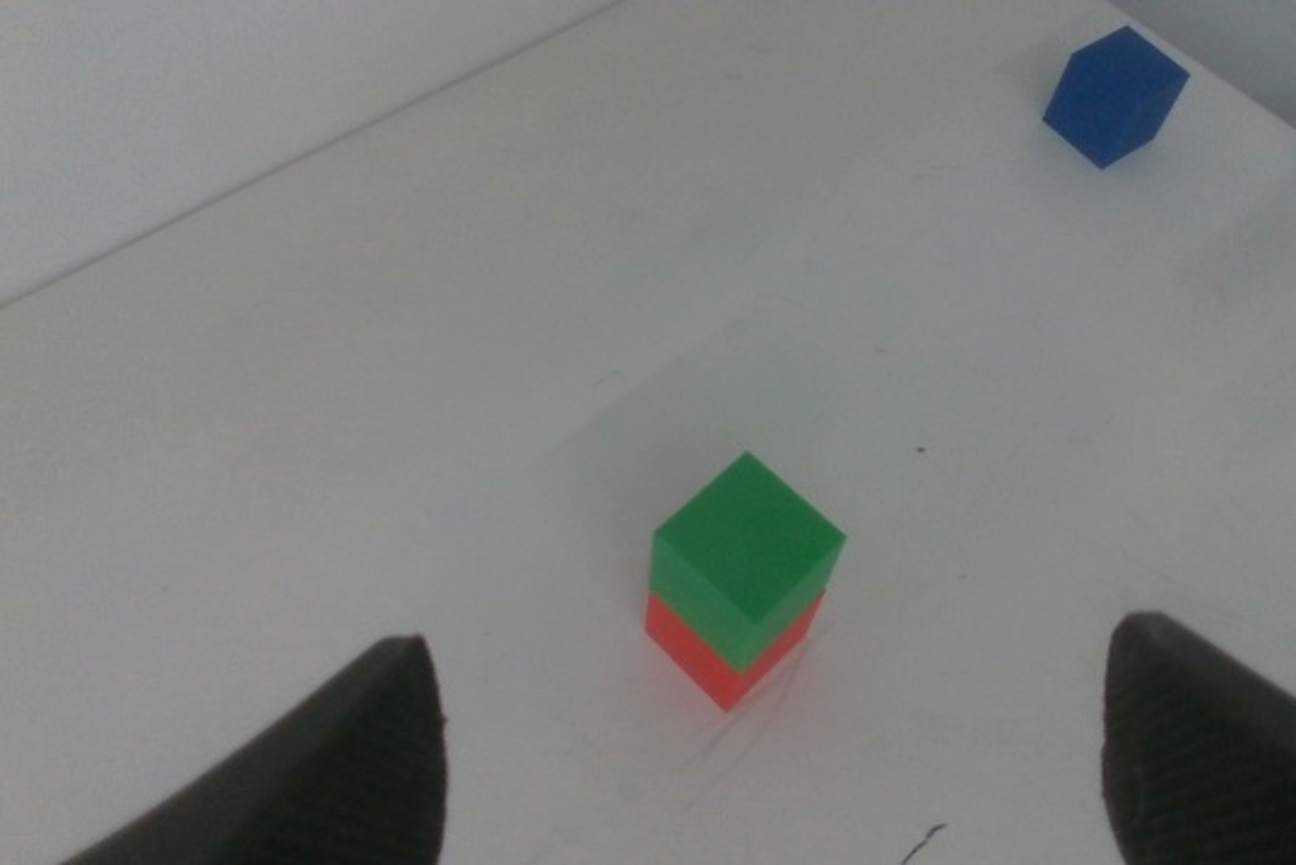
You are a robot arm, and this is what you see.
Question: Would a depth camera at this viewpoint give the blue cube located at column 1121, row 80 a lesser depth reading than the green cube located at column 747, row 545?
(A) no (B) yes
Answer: (A)

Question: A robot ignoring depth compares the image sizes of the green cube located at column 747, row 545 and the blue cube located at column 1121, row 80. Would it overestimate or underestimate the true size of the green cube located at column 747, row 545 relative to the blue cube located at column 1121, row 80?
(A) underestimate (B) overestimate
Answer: (B)

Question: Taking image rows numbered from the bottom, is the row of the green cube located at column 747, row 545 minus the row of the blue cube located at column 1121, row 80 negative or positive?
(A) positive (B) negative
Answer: (B)

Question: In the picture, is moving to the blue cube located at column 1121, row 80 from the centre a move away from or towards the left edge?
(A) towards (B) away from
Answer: (B)

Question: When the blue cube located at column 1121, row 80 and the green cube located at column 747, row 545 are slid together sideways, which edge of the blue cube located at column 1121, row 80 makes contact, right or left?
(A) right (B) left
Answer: (B)

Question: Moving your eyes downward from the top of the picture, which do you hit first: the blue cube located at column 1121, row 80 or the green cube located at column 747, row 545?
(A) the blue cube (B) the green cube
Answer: (A)

